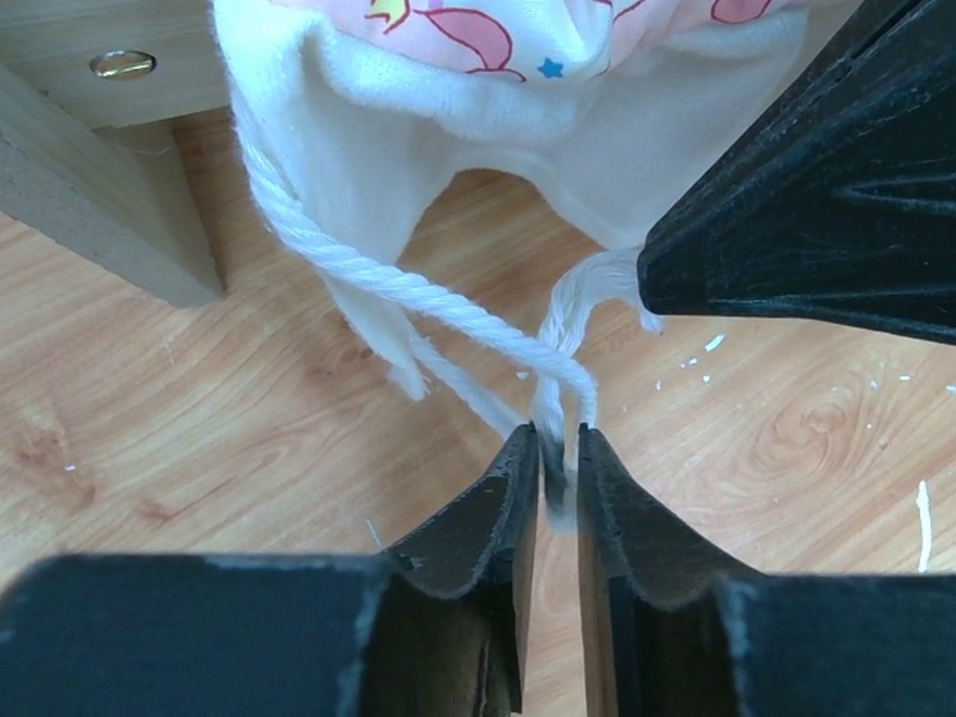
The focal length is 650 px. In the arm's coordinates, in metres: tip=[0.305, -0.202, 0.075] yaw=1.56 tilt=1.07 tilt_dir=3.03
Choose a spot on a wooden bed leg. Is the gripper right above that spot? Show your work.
Wooden bed leg: pixel (88, 185)
Where the gripper would land: (523, 450)
Error right in the image ≈ -0.091 m
Error up in the image ≈ 0.042 m
Image right, in the arm's axes = (cos(yaw), sin(yaw)) = (cos(1.56), sin(1.56)) = (0.011, 1.000)
Image up, in the arm's axes = (-sin(yaw), cos(yaw)) = (-1.000, 0.011)
Move = error right × image right + error up × image up = -0.091 × (0.011, 1.000) + 0.042 × (-1.000, 0.011) = (-0.043, -0.091) m
Goal = tip + move = (0.305, -0.202) + (-0.043, -0.091) = (0.262, -0.293) m
Distance to move = √((-0.043)² + (-0.091)²) = 0.101 m
Lined up (within 0.02 m)? 0.101 ≥ 0.02, so no
